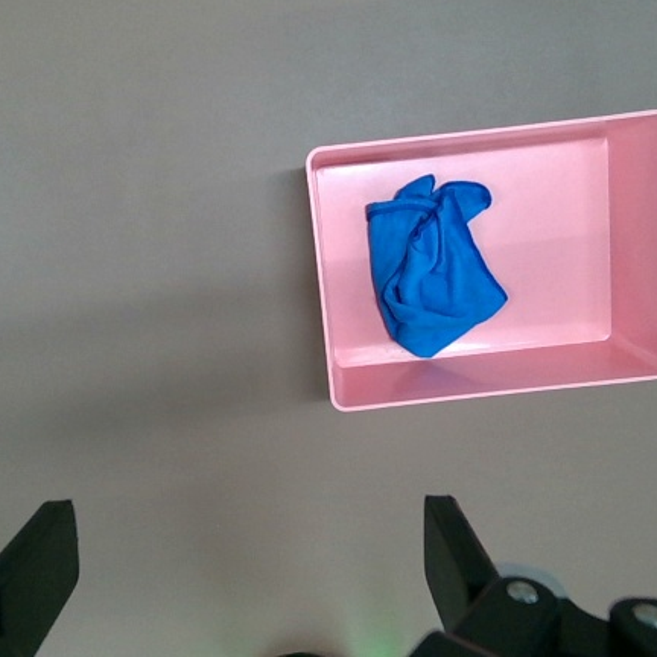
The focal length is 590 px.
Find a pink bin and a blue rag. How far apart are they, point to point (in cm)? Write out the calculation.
Pink bin: pixel (575, 234), depth ≈ 61.2 cm
Blue rag: pixel (435, 288), depth ≈ 59.5 cm
Gap across the image ≈ 16.1 cm
Depth gap = 61.2 − 59.5 = 1.7 cm
Distance = √(gap across the image² + depth gap²) = √(16.1² + 1.7²) = 16.2 cm
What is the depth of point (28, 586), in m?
0.122
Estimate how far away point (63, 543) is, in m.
0.142
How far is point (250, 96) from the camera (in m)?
0.595
